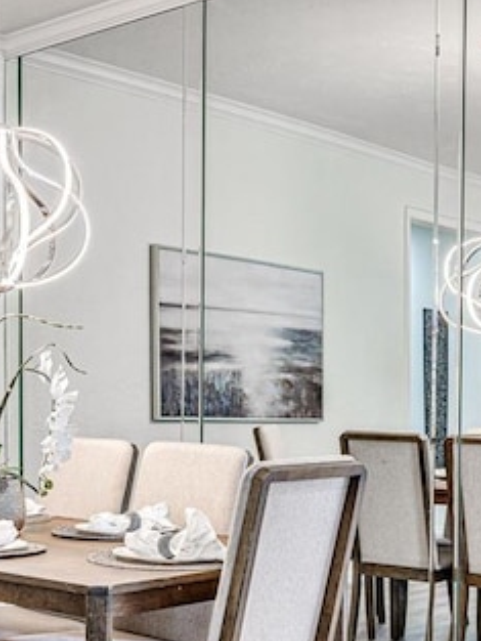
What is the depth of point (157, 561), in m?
2.755
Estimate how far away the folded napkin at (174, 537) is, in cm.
278.3
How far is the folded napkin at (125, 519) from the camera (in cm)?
326.6
